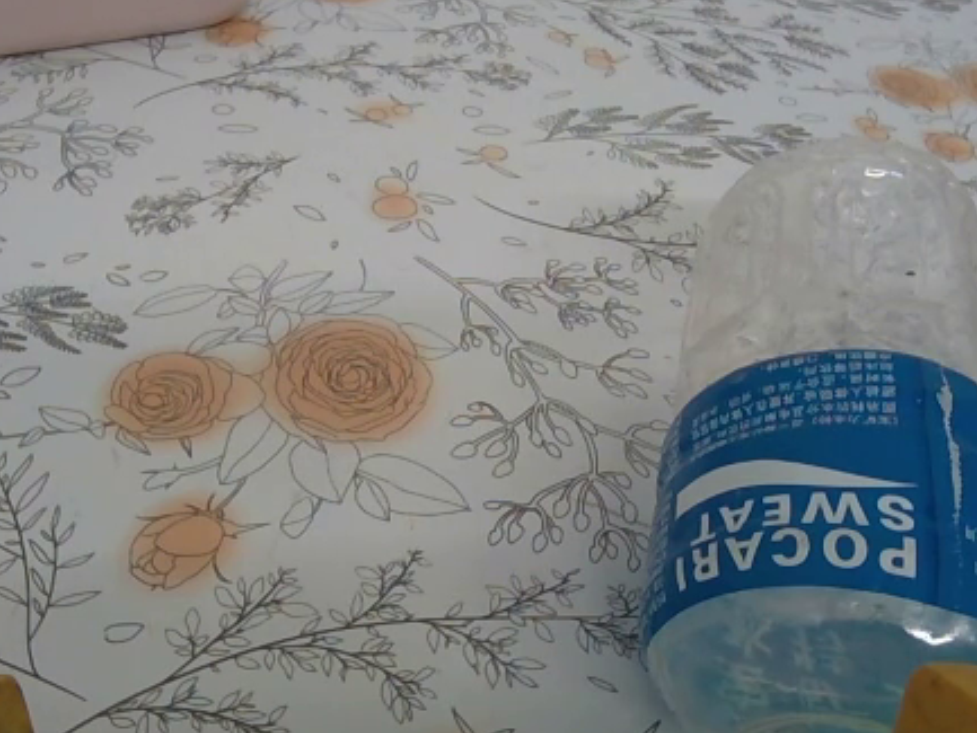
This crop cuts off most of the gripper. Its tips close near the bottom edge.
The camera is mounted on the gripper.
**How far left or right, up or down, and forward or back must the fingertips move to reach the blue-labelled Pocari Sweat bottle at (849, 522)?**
Move the gripper 55 mm to the right, 1 mm up and 35 mm forward.

